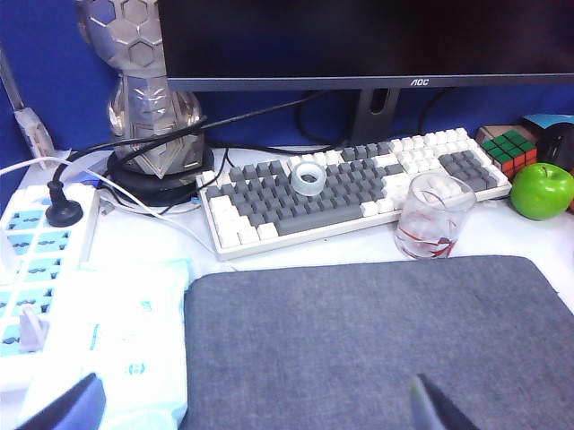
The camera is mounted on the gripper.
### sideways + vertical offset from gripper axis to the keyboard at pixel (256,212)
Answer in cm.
Left: 4.4 centimeters and down: 16.7 centimeters.

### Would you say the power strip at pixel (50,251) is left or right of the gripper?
Left.

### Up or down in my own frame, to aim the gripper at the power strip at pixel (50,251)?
Down.

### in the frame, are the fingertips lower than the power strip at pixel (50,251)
Yes.

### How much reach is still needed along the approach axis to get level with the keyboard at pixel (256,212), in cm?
38.8 centimeters.

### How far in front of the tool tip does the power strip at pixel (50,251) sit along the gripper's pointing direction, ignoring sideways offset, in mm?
302 millimeters.

